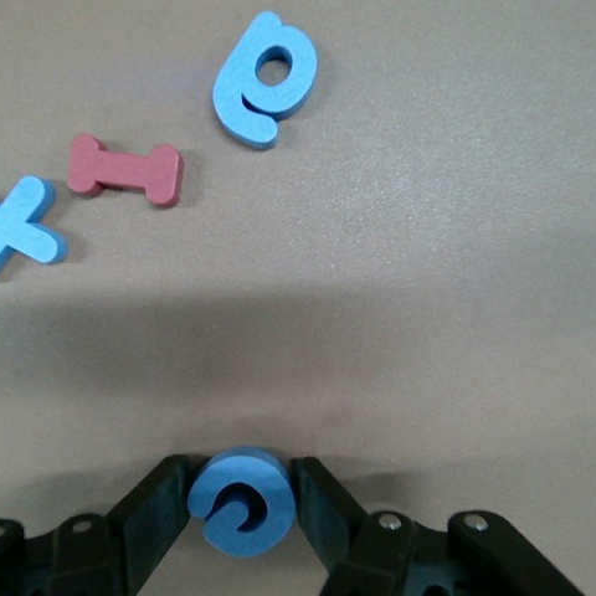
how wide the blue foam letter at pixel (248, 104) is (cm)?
Close to 2.4 centimetres.

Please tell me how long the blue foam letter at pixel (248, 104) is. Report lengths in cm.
That's around 3.4 centimetres.

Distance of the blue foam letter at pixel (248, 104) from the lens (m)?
Depth: 0.138 metres.

